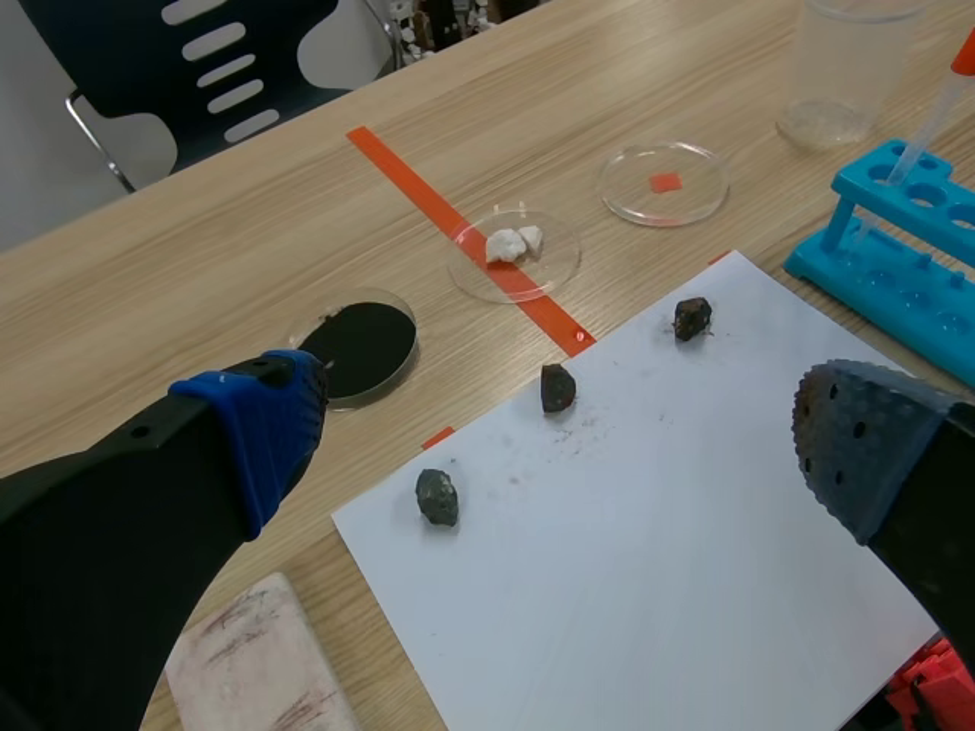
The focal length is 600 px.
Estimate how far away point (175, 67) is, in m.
0.953
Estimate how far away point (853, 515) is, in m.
0.097
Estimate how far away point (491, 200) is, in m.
0.451
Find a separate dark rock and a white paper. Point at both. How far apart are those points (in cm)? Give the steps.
Separate dark rock: pixel (434, 488), depth ≈ 29.5 cm
White paper: pixel (642, 570), depth ≈ 27.9 cm
Gap in the image plane ≈ 10.4 cm
Depth gap = 29.5 − 27.9 = 1.6 cm
Straight-line distance = √(gap in the image plane² + depth gap²) = √(10.4² + 1.6²) = 10.5 cm
